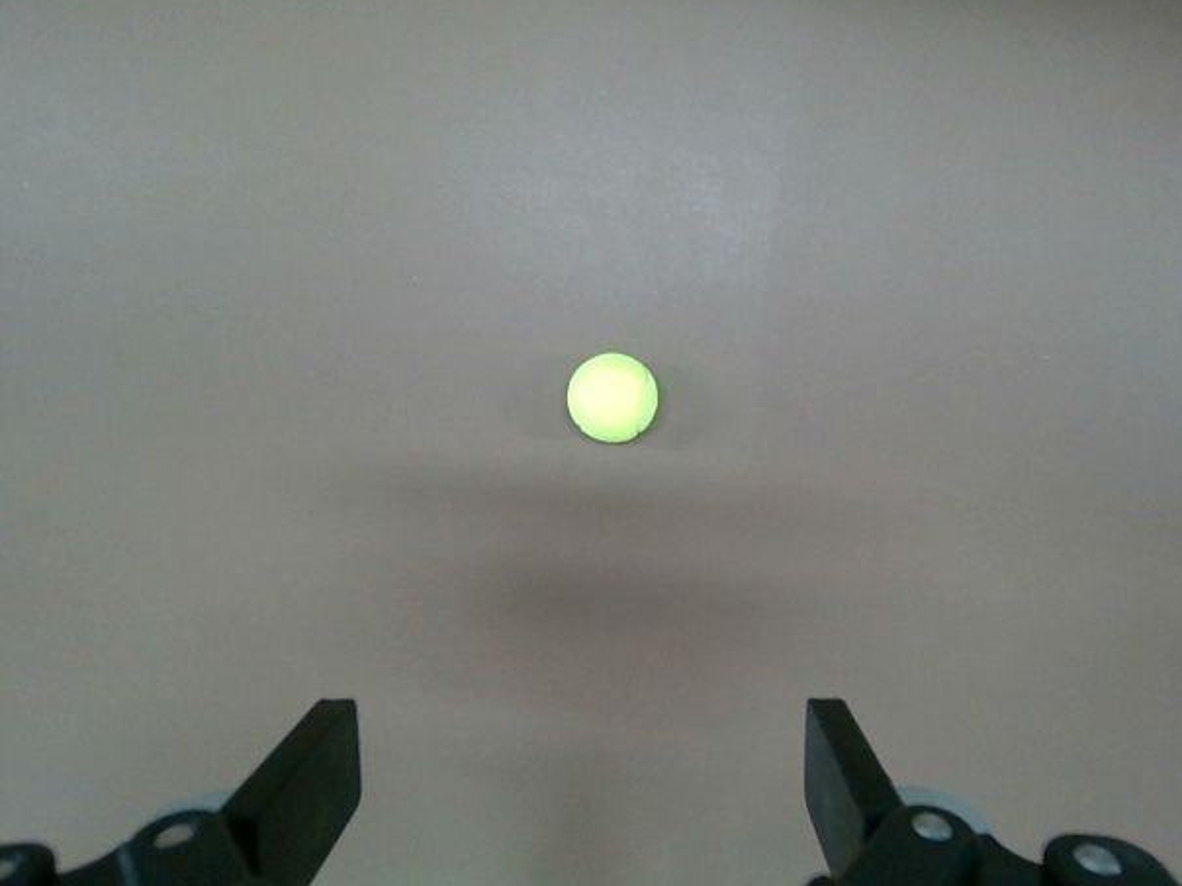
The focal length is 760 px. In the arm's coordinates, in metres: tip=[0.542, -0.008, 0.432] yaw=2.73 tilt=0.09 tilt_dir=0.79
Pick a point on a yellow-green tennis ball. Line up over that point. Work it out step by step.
Yellow-green tennis ball: pixel (611, 398)
Going straight down, the gripper lands at: (634, 420)
Error right in the picture ≈ -0.016 m
Error up in the picture ≈ 0.017 m
Picture right, in the arm's axes = (cos(yaw), sin(yaw)) = (cos(2.73), sin(2.73)) = (-0.916, 0.400)
Picture up, in the arm's axes = (-sin(yaw), cos(yaw)) = (-0.400, -0.916)
Move = error right × picture right + error up × picture up = -0.016 × (-0.916, 0.400) + 0.017 × (-0.400, -0.916) = (0.008, -0.022) m
Goal = tip + move = (0.542, -0.008) + (0.008, -0.022) = (0.550, -0.030) m
Length of the move = √(0.008² + (-0.022)²) = 0.023 m
Already lined up (within 0.02 m)? 0.023 ≥ 0.02, so no
